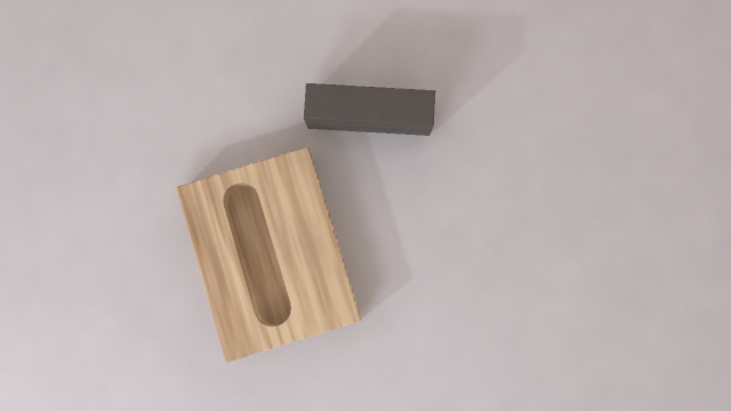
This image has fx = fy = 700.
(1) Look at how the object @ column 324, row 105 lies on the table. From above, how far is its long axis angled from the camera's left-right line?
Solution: 4 deg
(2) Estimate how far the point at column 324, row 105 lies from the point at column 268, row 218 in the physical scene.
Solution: 0.07 m
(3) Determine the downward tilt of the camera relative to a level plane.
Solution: 84 deg
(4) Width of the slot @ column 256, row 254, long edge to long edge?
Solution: 0.02 m
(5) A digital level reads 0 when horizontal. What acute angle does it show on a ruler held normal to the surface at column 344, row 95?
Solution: 90 deg
